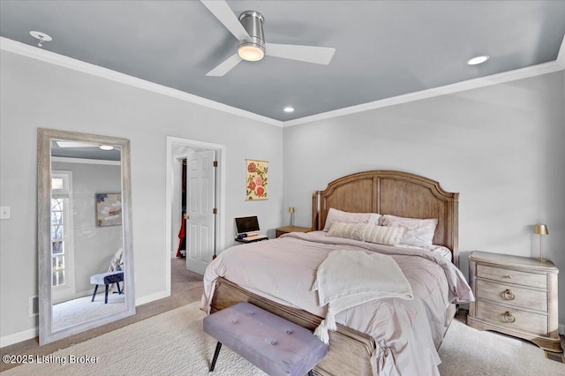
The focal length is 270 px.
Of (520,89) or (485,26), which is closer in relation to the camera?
(485,26)

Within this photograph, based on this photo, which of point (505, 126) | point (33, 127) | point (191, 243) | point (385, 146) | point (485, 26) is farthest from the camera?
point (191, 243)

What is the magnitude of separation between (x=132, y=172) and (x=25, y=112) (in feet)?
3.49

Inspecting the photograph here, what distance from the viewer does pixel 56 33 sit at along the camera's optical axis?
2.23 meters

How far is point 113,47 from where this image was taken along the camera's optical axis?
2451mm

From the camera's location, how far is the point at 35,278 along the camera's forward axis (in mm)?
2551

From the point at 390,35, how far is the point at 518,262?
97.4 inches

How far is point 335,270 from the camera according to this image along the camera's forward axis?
2.03 meters

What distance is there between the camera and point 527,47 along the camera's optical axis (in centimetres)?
241

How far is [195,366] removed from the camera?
2152mm

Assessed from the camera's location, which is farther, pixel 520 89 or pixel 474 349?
pixel 520 89

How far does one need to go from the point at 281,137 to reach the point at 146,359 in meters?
3.99

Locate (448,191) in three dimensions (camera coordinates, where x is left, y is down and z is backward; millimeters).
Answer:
(-2077, 50, -3354)

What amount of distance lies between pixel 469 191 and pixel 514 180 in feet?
1.40

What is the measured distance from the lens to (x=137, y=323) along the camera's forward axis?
112 inches

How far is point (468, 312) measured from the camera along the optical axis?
9.55 ft

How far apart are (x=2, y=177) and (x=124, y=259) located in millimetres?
1328

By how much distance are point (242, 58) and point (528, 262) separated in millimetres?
3243

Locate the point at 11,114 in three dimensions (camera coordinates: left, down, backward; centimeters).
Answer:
(245, -67, -242)

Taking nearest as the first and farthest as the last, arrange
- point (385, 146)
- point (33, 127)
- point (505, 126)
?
1. point (33, 127)
2. point (505, 126)
3. point (385, 146)

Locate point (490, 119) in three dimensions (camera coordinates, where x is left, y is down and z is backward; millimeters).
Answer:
(-2397, -789, -3080)

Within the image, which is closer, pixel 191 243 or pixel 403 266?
pixel 403 266

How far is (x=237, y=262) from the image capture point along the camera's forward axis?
102 inches
